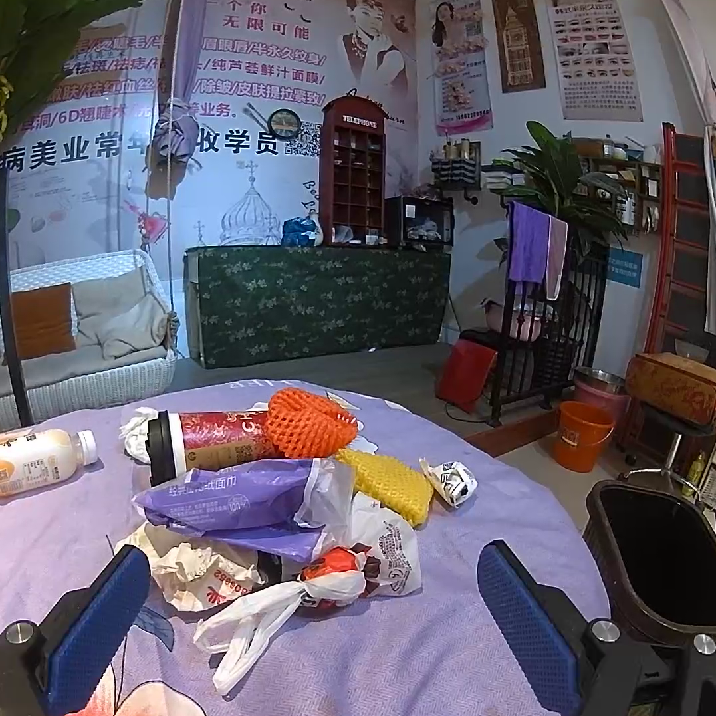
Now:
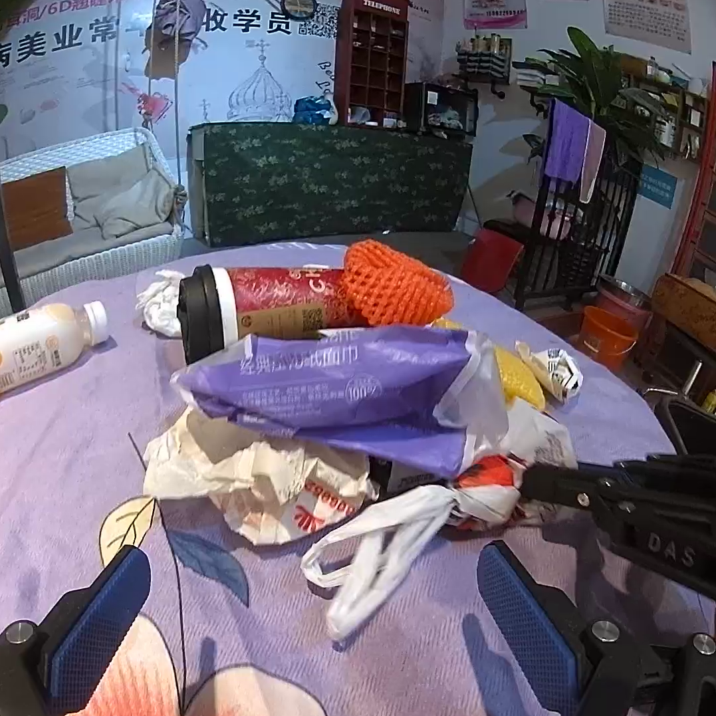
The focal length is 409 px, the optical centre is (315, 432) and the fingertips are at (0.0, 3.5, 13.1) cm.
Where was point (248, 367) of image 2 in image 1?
[173, 491]
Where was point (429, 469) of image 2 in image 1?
[291, 557]
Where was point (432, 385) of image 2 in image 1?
[291, 499]
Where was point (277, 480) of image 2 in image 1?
[187, 567]
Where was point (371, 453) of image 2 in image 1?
[255, 547]
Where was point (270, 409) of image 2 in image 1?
[186, 519]
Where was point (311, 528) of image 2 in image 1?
[217, 602]
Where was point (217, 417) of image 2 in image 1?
[158, 525]
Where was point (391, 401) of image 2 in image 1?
[266, 511]
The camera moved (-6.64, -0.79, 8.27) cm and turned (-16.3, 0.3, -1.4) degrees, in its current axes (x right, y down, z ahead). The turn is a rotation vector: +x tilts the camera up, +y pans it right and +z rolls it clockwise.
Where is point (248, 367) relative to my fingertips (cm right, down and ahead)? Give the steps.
Match in image 1: (173, 491)
Lens distortion: too large to triangulate
Estimated depth ~ 18.3 cm
Right of the camera = (x - centre x) * depth / focal length = (248 - 315) * 18.3 / 409 = -3.0 cm
Down from the camera = (y - centre y) * depth / focal length = (367 - 432) * 18.3 / 409 = -2.9 cm
From the fingertips = (right, down, depth) - fingertips = (-3.0, -2.9, 18.3) - (0.0, 3.5, 13.1) = (-3.0, -6.4, 5.2) cm
Between the fingers? no
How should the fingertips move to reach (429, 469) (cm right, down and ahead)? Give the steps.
Match in image 1: (291, 557)
Lens distortion: small
With the camera's turn undone = (291, 557) rotated by (16.3, -0.3, 1.4) degrees = (288, 436)
Shift in x = 288 - 429 = -141 px
Pixels from centre = 288 - 315 = -27 px
Depth = (focal length * move right - pixels from centre * move ahead) / shift = (409 * (-6.64) - (-27) * 8.27) / (-141) = (-2715.76 - (-223.29)) / (-141) = -2492.47 / (-141) = 17.7 cm
Right of the camera ~ 5.1 cm
Down from the camera ~ 1.6 cm
From the fingertips = (right, down, depth) - fingertips = (5.1, 1.6, 17.7) - (0.0, 3.5, 13.1) = (5.1, -1.9, 4.6) cm
Between the fingers? no
